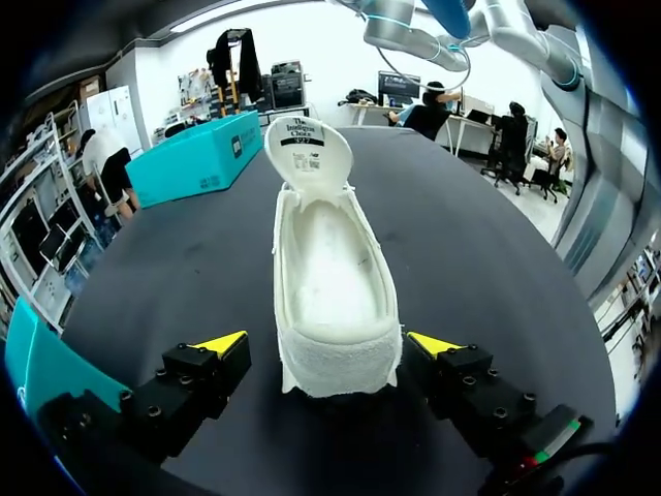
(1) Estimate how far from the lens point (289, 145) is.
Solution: about 15.7 cm
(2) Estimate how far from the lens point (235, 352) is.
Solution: about 8.5 cm
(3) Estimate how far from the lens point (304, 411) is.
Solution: about 14.2 cm
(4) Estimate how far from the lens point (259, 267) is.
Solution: about 26.0 cm
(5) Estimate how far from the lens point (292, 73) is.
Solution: about 191.3 cm
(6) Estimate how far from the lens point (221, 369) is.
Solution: about 6.9 cm
